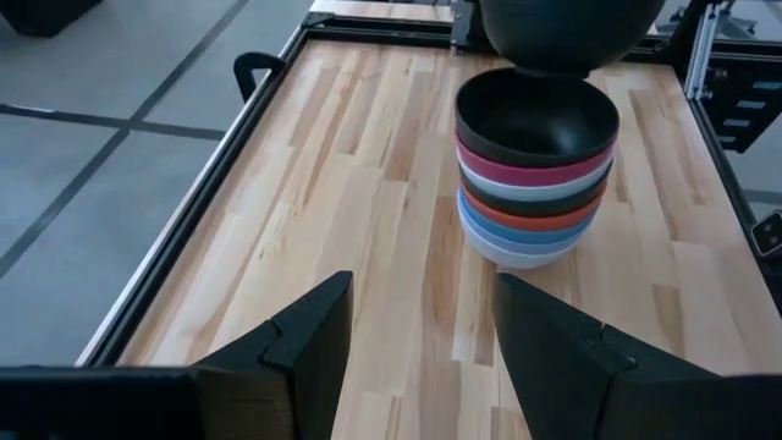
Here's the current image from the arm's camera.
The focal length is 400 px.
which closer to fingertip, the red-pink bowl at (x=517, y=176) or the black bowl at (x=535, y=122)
The jaws are nearer to one of the red-pink bowl at (x=517, y=176) and the black bowl at (x=535, y=122), namely the red-pink bowl.
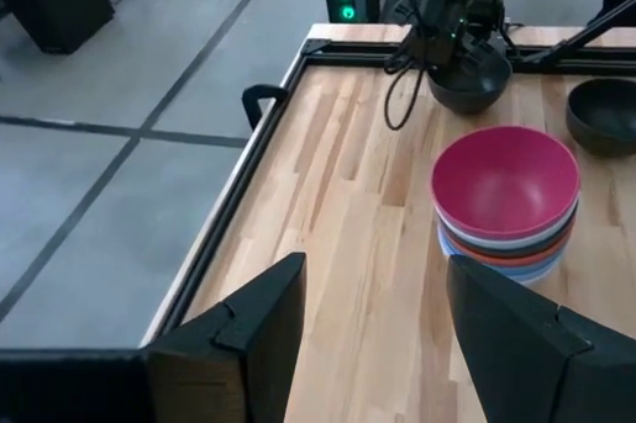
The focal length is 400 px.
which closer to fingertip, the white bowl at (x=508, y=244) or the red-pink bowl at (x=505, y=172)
The jaws are nearer to one of the white bowl at (x=508, y=244) and the red-pink bowl at (x=505, y=172), namely the white bowl.
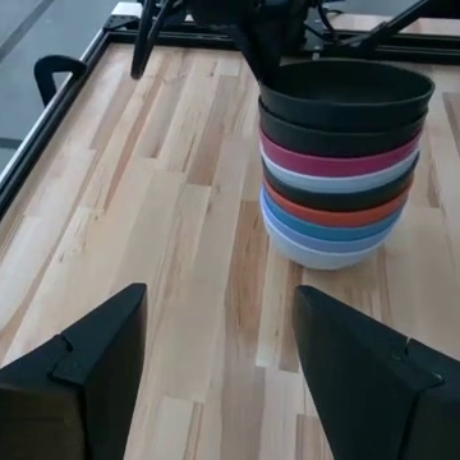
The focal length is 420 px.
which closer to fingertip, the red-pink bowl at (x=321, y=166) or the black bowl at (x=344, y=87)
The jaws are nearer to one of the red-pink bowl at (x=321, y=166) and the black bowl at (x=344, y=87), namely the red-pink bowl.
